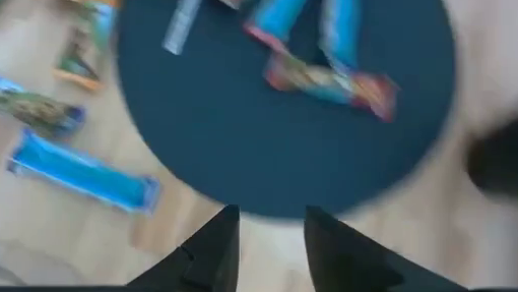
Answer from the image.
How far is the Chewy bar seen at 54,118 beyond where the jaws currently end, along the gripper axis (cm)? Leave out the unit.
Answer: 19.8
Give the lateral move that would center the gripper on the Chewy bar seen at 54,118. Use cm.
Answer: left 18.2
